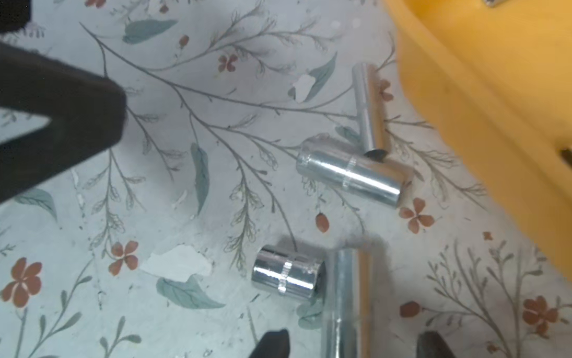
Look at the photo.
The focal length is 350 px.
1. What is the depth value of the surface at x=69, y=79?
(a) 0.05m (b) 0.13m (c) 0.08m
c
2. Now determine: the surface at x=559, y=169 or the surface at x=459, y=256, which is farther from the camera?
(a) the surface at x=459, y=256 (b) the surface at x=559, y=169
a
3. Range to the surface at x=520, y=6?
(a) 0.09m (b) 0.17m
b
